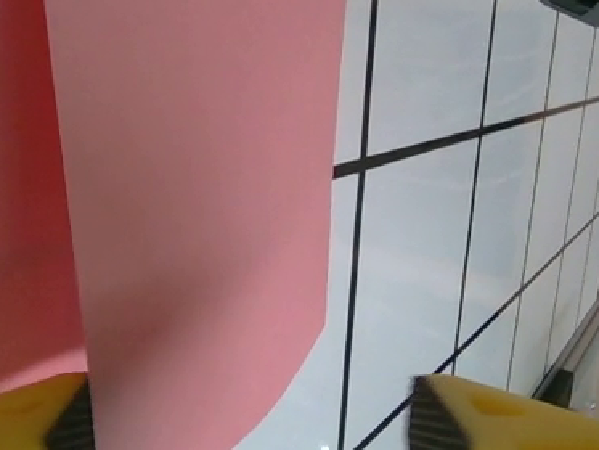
> Depth reading at the spot at x=175, y=333? Answer in cm. Return JSON.
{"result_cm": 13.1}
> What depth does the camera see the paper seen at x=187, y=105 at? Answer in cm. Return JSON.
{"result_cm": 12.0}
> The spot at x=175, y=333 to the paper seen at x=187, y=105, how far? Answer in cm. Return JSON.
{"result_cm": 4.7}
> So how far away from us is the spot at x=68, y=50 in this picture? Answer in cm. Return JSON.
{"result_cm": 9.6}
> Taking the spot at x=29, y=341 as the closer one, how much farther is the spot at x=312, y=328? Answer in cm. Return JSON.
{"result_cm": 7.7}
